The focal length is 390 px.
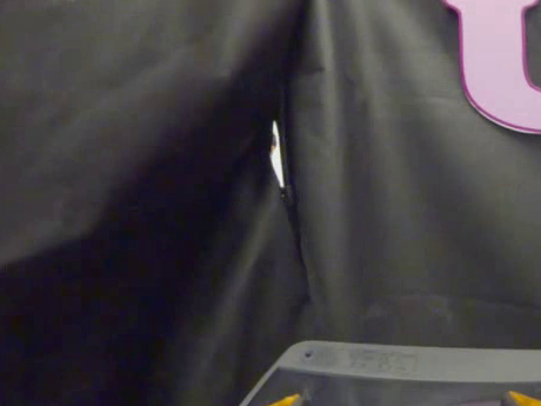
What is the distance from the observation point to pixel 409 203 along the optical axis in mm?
574

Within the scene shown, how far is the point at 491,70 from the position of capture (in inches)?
19.17

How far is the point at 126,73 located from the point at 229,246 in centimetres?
28.4

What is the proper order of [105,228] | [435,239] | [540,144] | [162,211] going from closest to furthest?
1. [105,228]
2. [162,211]
3. [540,144]
4. [435,239]

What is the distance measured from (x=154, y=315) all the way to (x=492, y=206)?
1.639 feet

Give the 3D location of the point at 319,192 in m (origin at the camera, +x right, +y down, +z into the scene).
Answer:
(0.067, -0.017, 0.534)

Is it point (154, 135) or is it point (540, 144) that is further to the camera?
point (540, 144)

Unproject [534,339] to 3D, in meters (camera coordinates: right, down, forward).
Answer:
(0.429, 0.264, 0.494)

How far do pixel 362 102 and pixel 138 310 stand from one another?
458 mm

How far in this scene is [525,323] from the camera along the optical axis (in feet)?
1.64

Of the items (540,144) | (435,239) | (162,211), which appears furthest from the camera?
(435,239)

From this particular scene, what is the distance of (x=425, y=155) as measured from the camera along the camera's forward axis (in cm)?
55.9

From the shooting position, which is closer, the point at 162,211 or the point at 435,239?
the point at 162,211

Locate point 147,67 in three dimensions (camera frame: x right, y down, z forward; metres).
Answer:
(-0.123, -0.140, 0.323)

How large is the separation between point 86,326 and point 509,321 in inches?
24.01

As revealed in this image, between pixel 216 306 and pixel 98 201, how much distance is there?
0.795 feet

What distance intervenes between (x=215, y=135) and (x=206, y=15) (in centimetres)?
15.6

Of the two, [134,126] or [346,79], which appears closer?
[134,126]

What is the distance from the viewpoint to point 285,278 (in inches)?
21.59

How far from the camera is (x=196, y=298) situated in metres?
0.46

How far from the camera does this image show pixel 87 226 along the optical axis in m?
0.30

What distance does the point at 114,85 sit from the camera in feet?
0.99

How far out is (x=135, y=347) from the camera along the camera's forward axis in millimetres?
362
